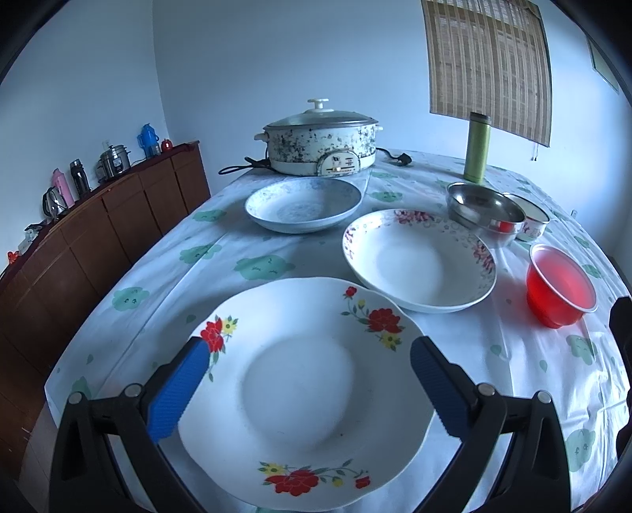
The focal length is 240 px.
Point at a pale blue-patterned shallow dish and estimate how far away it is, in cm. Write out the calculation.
Position in the image: (297, 205)
Endpoints: (246, 211), (361, 199)
Size in the image = √((361 - 246)² + (211 - 199)²) = 116 px
Physical size ≈ 17.3 cm
Depth = focal length × physical size / size in the image = 240 × 17.3 / 116 = 35.8 cm
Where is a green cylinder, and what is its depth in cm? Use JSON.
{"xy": [479, 122], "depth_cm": 39.1}
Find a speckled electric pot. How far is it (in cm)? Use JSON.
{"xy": [303, 143], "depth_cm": 45.2}
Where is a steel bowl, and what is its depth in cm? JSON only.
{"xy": [499, 227], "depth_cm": 22.8}
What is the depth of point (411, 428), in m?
0.109
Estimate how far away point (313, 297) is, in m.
0.203
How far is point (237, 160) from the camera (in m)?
2.087
